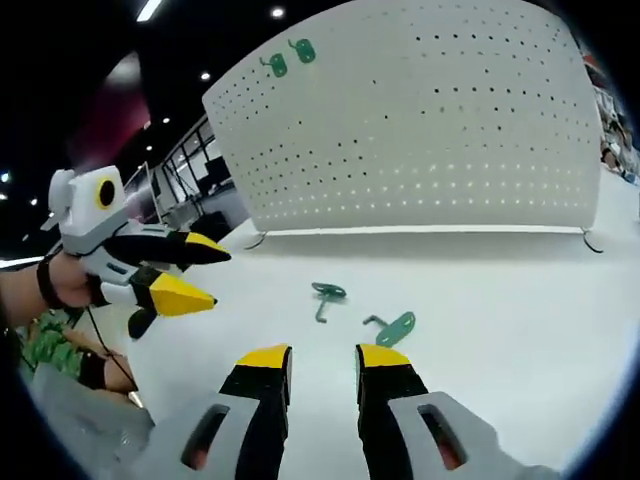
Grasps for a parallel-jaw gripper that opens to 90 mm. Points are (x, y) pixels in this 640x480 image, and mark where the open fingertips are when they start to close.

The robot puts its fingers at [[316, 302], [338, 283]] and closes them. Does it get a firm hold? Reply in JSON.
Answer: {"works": true}

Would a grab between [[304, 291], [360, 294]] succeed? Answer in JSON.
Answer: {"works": true}

